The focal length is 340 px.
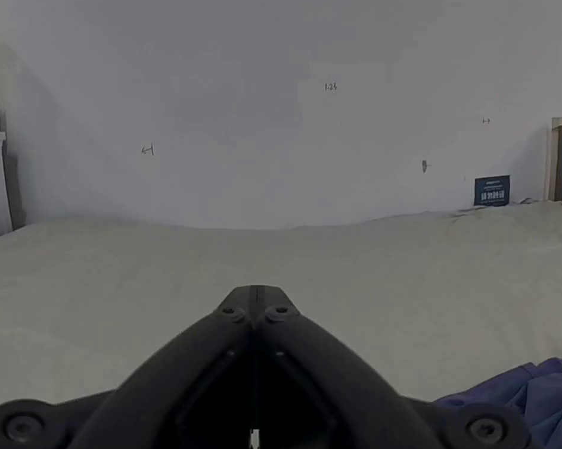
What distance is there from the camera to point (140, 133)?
109.1 centimetres

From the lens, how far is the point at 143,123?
42.49 inches

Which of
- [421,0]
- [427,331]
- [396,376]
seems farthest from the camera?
[421,0]

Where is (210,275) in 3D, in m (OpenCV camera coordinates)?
(-0.160, 0.122, 0.777)

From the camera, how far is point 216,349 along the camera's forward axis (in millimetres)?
82

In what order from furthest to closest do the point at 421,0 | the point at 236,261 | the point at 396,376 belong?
the point at 421,0
the point at 236,261
the point at 396,376

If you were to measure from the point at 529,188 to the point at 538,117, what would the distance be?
294 millimetres

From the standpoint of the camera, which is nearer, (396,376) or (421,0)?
(396,376)

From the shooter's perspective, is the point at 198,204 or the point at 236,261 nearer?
the point at 236,261

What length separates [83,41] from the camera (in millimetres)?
976

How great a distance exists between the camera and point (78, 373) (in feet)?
1.370

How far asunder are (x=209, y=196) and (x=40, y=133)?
74.5 cm

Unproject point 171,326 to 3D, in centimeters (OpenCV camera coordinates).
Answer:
(-18.7, 18.6, 57.0)

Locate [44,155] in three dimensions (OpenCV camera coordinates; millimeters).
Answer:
(-943, -229, 1111)

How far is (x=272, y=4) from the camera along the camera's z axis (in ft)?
3.145

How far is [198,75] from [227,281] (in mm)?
706

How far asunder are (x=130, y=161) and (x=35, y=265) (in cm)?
54.3

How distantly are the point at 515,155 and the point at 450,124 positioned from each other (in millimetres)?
343

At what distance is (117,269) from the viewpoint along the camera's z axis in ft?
2.509

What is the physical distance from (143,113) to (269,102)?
17.52 inches

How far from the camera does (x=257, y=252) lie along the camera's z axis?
36.14 inches

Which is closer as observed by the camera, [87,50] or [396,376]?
[396,376]

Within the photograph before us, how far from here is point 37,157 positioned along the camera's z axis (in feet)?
3.656
